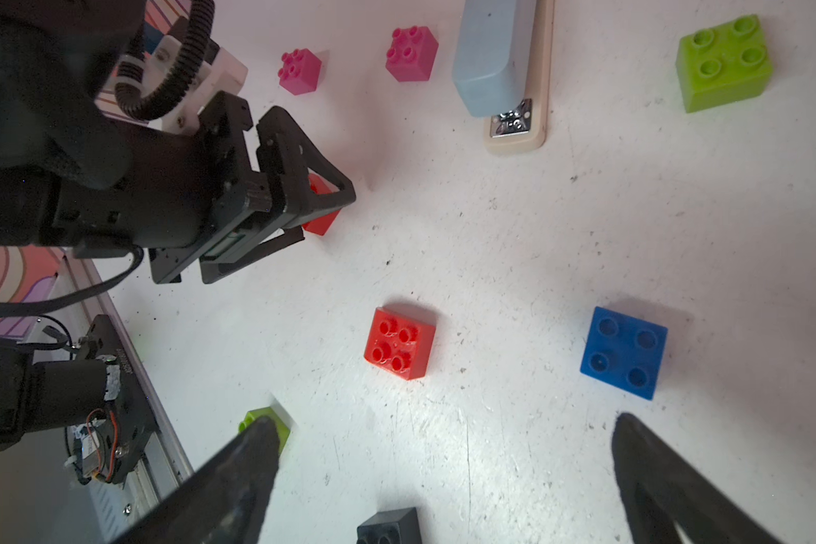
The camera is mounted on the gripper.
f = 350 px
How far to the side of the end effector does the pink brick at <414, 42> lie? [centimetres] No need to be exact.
3 cm to the left
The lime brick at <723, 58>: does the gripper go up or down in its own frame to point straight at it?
up
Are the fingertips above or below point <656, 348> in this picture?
below
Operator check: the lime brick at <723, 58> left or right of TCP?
right
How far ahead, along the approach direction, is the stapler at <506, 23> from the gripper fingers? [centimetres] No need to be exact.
~15 cm
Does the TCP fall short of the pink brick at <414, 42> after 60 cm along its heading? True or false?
false
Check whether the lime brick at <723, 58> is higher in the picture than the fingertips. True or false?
true
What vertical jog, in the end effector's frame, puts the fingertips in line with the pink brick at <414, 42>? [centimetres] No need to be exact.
9 cm up
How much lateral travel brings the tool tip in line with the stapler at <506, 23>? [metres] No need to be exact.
0.03 m to the right
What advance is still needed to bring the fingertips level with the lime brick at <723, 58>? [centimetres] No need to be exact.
~13 cm
